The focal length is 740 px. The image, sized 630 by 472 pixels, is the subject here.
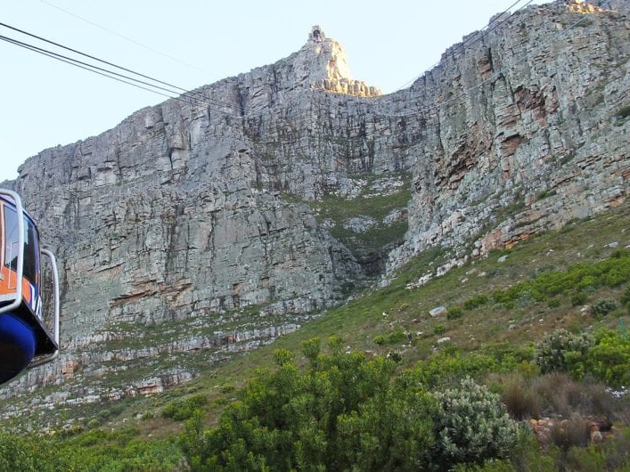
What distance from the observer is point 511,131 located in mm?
52508

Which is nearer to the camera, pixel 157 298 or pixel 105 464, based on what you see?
pixel 105 464

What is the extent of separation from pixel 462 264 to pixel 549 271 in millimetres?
10848

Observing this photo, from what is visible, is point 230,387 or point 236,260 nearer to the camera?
point 230,387

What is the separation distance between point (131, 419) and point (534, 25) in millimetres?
38933

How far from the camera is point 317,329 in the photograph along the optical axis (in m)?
49.0

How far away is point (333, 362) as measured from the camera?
41.4ft

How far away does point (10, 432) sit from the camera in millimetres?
17365

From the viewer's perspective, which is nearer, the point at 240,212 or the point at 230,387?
the point at 230,387

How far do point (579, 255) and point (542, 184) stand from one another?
1105cm

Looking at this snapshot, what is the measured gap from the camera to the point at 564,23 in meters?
53.9

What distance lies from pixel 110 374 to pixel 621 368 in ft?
167

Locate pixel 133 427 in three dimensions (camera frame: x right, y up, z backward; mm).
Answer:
(-8690, -9214, -34601)

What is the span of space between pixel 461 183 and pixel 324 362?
4637 centimetres

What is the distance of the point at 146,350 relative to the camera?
2473 inches

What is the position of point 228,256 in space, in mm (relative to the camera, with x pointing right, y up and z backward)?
(-8764, -2125, -74240)

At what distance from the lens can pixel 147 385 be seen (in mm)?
54666

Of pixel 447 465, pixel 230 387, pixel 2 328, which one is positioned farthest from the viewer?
pixel 230 387

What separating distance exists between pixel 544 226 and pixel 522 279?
24.9ft

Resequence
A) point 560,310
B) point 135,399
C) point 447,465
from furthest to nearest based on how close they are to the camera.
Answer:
point 135,399 → point 560,310 → point 447,465

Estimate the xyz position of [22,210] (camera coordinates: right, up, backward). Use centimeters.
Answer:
(-445, 39, -1082)

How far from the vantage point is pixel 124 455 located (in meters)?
24.3

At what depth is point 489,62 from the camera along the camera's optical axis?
60.8 m
